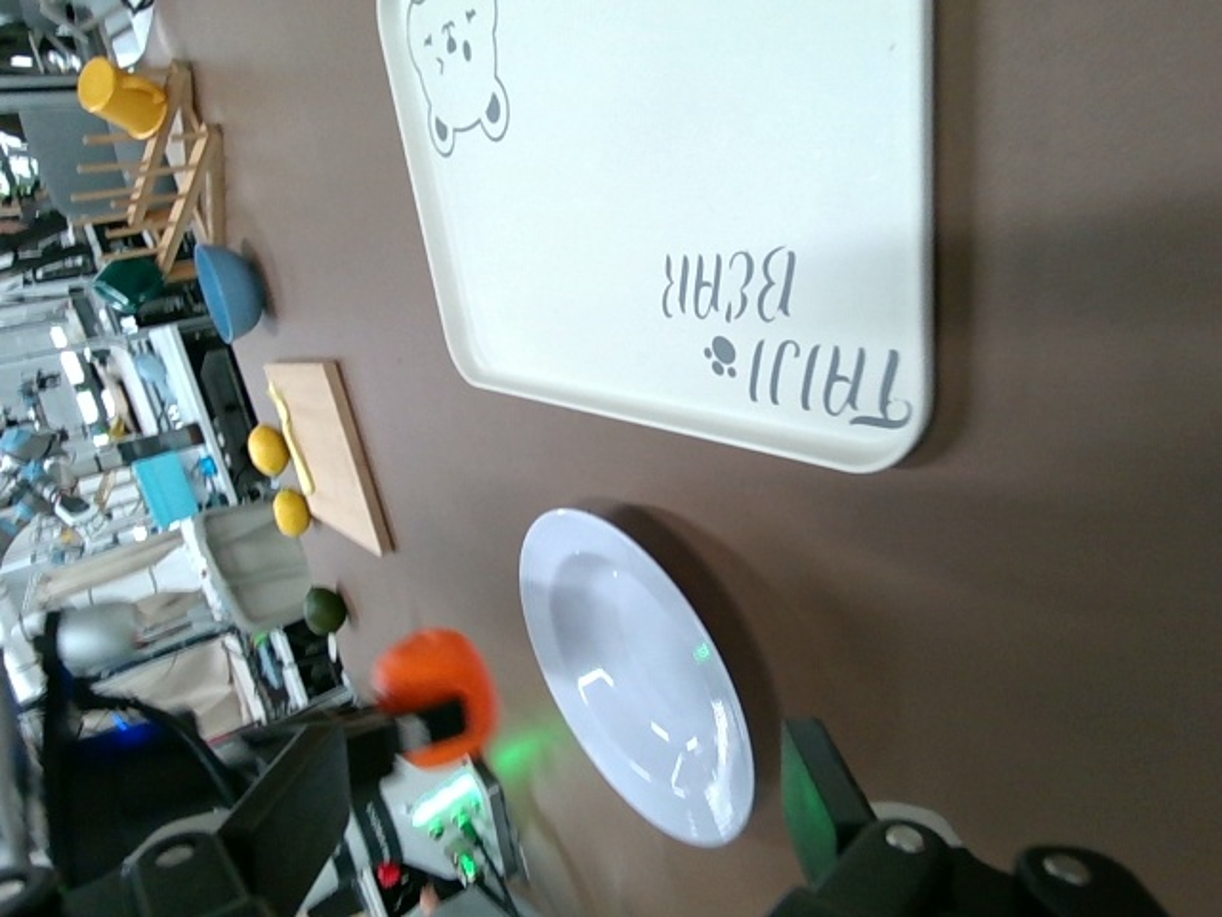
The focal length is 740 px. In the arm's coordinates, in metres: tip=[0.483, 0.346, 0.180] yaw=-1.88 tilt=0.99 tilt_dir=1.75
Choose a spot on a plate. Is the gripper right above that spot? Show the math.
Plate: pixel (634, 669)
Spot straight below the gripper: (988, 478)
Gap right in the image ≈ -0.179 m
Gap up in the image ≈ -0.227 m
Image right, in the arm's axes = (cos(yaw), sin(yaw)) = (cos(-1.88), sin(-1.88)) = (-0.304, -0.953)
Image up, in the arm's axes = (-sin(yaw), cos(yaw)) = (0.953, -0.304)
Move = gap right × image right + gap up × image up = -0.179 × (-0.304, -0.953) + (-0.227) × (0.953, -0.304) = (-0.162, 0.240) m
New position = tip + move = (0.483, 0.346) + (-0.162, 0.240) = (0.321, 0.586) m
Length of the move = √((-0.162)² + 0.240²) = 0.290 m
Lined up (within 0.02 m)? 0.290 ≥ 0.02, so no
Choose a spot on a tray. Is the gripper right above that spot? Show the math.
Tray: pixel (676, 211)
Spot straight below the gripper: (988, 478)
Gap right in the image ≈ -0.162 m
Gap up in the image ≈ 0.066 m
Image right, in the arm's axes = (cos(yaw), sin(yaw)) = (cos(-1.88), sin(-1.88)) = (-0.304, -0.953)
Image up, in the arm's axes = (-sin(yaw), cos(yaw)) = (0.953, -0.304)
Move = gap right × image right + gap up × image up = -0.162 × (-0.304, -0.953) + 0.066 × (0.953, -0.304) = (0.112, 0.134) m
New position = tip + move = (0.483, 0.346) + (0.112, 0.134) = (0.595, 0.480) m
Length of the move = √(0.112² + 0.134²) = 0.175 m
Lined up (within 0.02 m)? 0.175 ≥ 0.02, so no
